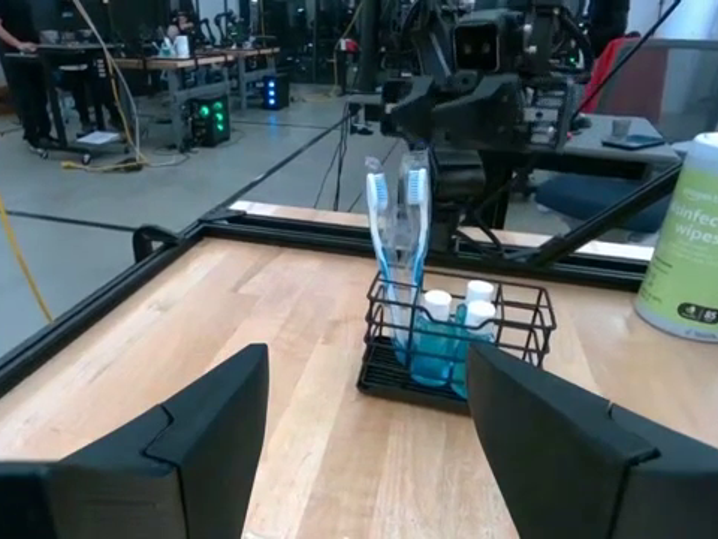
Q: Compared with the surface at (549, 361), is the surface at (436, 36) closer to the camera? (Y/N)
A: N.
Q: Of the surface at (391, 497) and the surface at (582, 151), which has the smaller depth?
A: surface at (391, 497)
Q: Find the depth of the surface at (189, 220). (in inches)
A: 121.5
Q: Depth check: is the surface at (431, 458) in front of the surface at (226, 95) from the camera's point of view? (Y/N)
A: Y.
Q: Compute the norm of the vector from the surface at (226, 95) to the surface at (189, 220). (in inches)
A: 104.3
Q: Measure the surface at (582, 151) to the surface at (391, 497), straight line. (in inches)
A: 41.6
